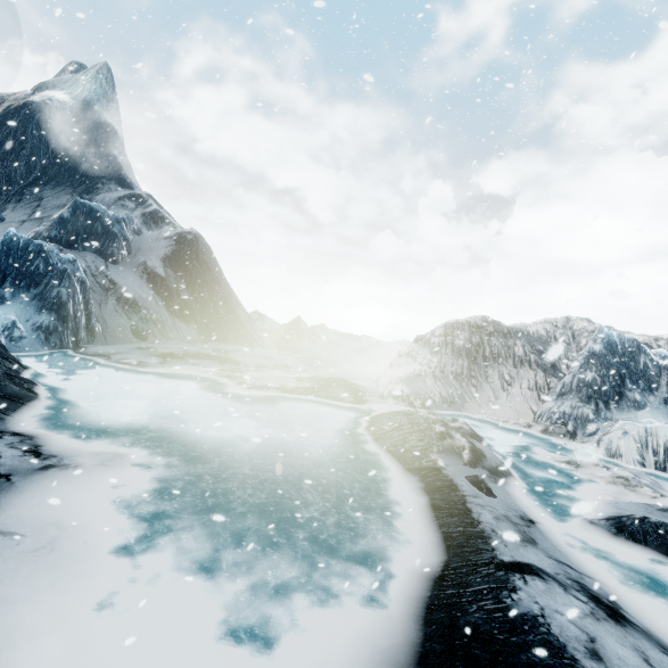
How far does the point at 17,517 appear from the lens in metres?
4.86

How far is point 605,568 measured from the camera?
6.11m

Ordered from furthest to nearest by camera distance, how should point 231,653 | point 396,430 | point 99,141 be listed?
point 99,141 → point 396,430 → point 231,653

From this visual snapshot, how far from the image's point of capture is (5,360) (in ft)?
40.8

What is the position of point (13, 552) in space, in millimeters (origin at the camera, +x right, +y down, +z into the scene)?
(-3721, 2529, 4220)

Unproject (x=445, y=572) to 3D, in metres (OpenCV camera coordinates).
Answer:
(1.48, 3.17, 4.97)

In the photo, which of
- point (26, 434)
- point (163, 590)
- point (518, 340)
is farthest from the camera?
point (518, 340)

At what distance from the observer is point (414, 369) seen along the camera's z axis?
2004 centimetres

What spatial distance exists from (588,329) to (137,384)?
24478mm

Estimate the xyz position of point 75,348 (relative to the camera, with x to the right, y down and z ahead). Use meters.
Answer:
(-13.77, 0.78, 19.14)

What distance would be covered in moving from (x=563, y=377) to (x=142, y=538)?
2150 centimetres

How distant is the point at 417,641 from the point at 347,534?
235 cm

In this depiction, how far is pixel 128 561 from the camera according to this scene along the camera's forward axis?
4585mm

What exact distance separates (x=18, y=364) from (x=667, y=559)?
18415 mm

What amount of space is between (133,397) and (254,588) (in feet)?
33.4

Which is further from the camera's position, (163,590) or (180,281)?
(180,281)

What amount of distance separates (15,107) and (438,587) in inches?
2180

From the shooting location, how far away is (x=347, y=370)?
31217 mm

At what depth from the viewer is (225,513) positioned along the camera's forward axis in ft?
20.3

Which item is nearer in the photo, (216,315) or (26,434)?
(26,434)

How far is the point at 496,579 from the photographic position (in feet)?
15.0

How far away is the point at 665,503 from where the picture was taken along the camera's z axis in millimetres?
8974

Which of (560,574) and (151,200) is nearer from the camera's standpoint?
(560,574)
